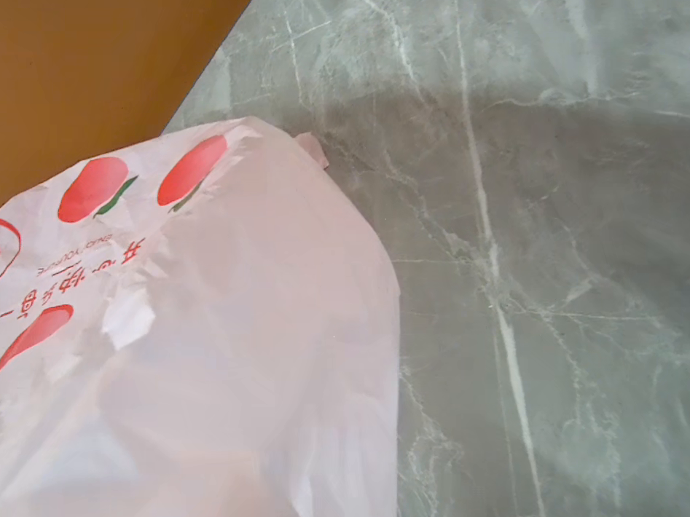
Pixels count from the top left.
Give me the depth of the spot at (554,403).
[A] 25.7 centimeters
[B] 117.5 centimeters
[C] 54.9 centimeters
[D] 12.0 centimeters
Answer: A
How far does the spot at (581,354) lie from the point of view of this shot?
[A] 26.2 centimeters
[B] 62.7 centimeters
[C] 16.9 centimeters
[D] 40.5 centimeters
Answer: A
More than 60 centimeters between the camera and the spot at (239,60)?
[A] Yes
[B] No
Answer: B
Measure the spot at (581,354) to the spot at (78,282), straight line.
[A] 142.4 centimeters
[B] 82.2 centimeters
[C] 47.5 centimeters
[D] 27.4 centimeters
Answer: D
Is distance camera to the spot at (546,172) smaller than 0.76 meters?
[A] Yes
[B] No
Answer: A
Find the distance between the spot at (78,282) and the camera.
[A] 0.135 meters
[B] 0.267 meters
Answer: B
